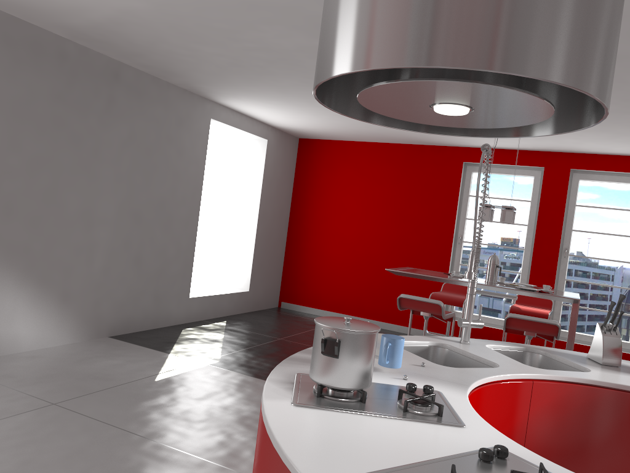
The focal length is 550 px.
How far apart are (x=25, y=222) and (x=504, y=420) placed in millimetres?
3887

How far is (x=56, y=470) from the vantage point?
266 cm

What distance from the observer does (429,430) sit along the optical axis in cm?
135

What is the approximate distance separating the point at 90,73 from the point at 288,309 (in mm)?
4604

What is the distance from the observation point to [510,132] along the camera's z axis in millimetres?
1486

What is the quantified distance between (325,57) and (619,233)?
653 cm

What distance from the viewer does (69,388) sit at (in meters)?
3.78

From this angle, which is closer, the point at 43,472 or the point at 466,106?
the point at 466,106

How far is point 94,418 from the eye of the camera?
131 inches

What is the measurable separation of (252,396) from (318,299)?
4.04m

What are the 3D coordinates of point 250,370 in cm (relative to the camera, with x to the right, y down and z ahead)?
(-56, 117, 478)

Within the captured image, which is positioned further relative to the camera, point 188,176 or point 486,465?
point 188,176

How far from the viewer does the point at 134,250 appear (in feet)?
18.0

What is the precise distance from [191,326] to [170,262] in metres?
0.80

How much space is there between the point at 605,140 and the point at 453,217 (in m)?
2.08

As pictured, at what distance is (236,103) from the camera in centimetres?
626

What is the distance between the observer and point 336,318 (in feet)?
5.27

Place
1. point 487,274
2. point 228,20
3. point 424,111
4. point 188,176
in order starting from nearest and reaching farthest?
1. point 424,111
2. point 228,20
3. point 487,274
4. point 188,176

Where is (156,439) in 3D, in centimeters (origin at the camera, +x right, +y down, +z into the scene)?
(-91, 117, 315)

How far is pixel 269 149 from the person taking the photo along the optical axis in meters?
7.57

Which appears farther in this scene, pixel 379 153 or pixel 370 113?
pixel 379 153

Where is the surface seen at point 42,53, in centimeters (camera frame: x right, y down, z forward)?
(-215, -145, 431)

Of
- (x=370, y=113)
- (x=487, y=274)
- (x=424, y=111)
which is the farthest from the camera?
(x=487, y=274)
